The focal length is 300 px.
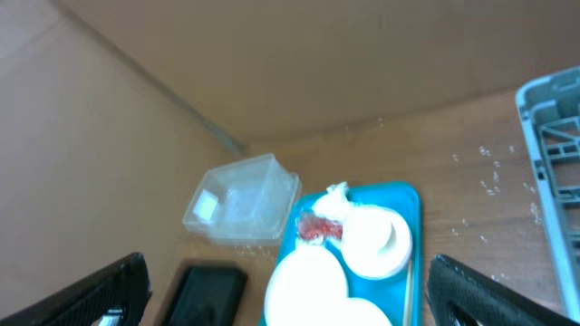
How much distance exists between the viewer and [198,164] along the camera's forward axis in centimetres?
104.4

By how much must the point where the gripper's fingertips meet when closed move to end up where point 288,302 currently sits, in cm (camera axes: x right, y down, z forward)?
(0.3, 23.6, 46.7)

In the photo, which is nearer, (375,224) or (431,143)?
(375,224)

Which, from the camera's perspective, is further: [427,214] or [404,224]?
[427,214]

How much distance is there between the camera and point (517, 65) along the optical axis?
0.492 m

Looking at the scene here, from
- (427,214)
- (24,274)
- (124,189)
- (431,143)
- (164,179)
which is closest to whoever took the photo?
(427,214)

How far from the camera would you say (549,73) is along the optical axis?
484mm

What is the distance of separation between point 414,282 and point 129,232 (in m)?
0.770

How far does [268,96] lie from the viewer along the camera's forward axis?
0.797 meters

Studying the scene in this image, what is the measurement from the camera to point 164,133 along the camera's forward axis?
961 mm

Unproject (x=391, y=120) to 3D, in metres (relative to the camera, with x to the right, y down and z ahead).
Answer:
(0.243, -0.096, 0.689)

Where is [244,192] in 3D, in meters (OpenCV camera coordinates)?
(-0.132, 0.094, 0.906)

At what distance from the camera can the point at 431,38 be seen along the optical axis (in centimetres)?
50.3

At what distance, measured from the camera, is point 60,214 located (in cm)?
73.6

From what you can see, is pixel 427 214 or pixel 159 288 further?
pixel 159 288

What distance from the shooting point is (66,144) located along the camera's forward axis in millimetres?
765

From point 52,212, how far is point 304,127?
0.692 metres

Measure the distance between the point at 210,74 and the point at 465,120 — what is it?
0.625 meters

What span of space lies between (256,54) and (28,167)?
0.615 meters

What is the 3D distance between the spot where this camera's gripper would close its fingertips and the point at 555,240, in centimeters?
37.1

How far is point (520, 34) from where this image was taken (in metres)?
0.450

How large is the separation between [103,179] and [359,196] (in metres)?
0.697

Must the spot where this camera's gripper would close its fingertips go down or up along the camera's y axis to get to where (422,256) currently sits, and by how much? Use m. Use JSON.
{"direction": "down", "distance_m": 0.117}

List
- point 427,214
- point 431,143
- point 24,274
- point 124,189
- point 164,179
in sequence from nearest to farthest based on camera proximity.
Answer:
1. point 427,214
2. point 431,143
3. point 24,274
4. point 124,189
5. point 164,179

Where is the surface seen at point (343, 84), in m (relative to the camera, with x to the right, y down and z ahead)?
(0.126, -0.175, 0.667)

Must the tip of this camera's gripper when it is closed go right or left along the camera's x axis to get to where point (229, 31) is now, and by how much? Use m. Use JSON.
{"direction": "left", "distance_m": 0.128}

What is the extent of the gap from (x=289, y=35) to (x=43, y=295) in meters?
0.829
